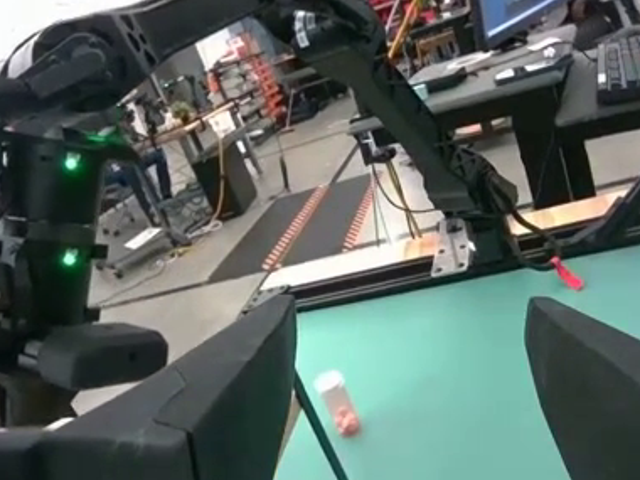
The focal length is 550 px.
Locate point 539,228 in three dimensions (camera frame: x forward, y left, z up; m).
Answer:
(0.744, -0.310, 0.017)

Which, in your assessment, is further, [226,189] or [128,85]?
[226,189]

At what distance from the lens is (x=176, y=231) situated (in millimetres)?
4523

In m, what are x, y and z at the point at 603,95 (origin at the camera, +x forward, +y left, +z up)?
(0.931, -0.511, 0.260)

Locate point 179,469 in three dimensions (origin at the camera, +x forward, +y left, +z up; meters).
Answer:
(0.057, 0.014, -0.023)

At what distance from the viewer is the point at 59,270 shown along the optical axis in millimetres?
346

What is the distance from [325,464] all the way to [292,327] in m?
0.46

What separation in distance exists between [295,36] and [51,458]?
511 mm

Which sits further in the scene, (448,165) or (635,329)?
(448,165)

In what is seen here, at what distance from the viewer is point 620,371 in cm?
7.1

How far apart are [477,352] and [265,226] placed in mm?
3632

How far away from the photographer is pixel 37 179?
1.111ft

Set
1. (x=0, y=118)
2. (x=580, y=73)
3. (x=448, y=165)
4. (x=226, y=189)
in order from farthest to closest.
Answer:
(x=226, y=189), (x=580, y=73), (x=448, y=165), (x=0, y=118)

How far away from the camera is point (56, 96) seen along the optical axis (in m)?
0.33

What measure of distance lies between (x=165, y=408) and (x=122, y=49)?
343mm

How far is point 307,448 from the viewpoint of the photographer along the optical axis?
546 millimetres

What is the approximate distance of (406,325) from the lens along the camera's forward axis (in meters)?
0.67

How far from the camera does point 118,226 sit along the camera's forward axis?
5.08 meters

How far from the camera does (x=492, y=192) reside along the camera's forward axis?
0.66 m

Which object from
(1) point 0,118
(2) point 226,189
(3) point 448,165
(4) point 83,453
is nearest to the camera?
(4) point 83,453

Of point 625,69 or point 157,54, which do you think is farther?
point 625,69

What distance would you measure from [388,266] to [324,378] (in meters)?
0.30

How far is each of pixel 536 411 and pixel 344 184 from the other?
13.026 ft
